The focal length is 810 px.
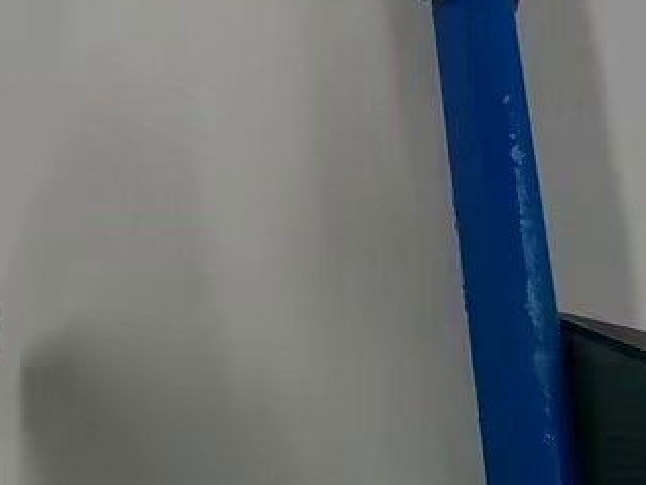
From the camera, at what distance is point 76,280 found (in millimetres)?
110

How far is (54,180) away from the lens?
114mm

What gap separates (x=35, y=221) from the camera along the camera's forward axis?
11.2 centimetres

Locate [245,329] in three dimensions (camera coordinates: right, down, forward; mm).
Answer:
(-11, 12, 108)

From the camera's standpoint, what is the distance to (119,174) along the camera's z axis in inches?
4.50

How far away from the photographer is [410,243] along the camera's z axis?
0.110 meters

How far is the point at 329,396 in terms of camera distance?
0.347 feet

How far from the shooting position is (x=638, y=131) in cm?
11.4

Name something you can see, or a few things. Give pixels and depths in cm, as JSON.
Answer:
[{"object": "blue cutter", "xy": [500, 188], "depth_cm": 10.0}]

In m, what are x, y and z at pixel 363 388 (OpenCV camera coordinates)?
(0.005, 0.019, 0.106)

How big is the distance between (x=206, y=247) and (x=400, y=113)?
33 mm

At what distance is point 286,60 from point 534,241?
0.147 feet

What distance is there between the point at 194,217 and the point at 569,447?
0.184ft

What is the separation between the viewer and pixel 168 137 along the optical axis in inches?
4.55

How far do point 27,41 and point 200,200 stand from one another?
0.126ft
